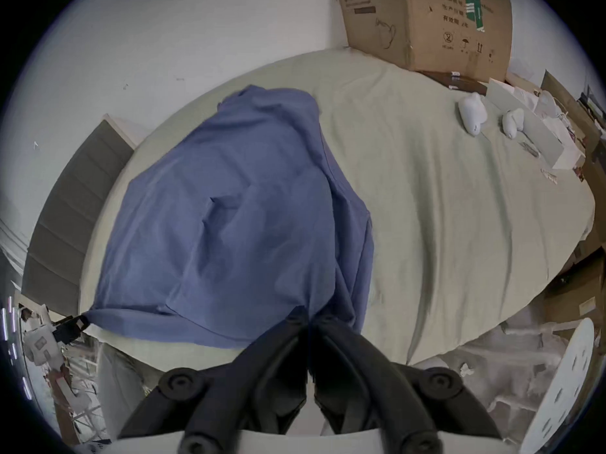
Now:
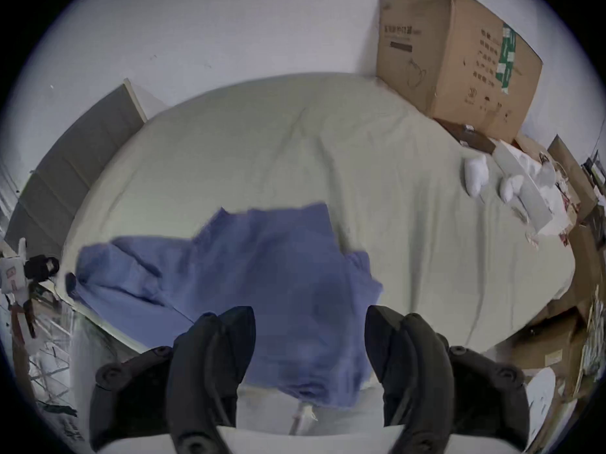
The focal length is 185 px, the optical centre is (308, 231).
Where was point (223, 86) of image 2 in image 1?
[201, 94]
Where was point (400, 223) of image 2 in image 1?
[398, 173]
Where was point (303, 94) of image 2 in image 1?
[277, 79]
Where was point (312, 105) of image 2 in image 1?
[287, 85]
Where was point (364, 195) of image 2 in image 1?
[353, 152]
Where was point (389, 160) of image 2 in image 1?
[374, 115]
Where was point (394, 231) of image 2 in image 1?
[393, 182]
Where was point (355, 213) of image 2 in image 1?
[346, 172]
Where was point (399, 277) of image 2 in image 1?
[408, 231]
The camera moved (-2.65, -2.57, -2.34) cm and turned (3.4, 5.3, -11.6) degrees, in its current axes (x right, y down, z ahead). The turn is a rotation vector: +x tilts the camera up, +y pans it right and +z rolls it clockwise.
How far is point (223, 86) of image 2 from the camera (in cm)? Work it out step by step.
Same point in image 1: (201, 94)
Lens distortion: too large to triangulate
Depth by eye ≈ 76.8 cm
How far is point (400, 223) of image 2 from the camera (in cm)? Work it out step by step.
Same point in image 1: (398, 173)
Lens distortion: too large to triangulate
Depth by eye ≈ 24.1 cm
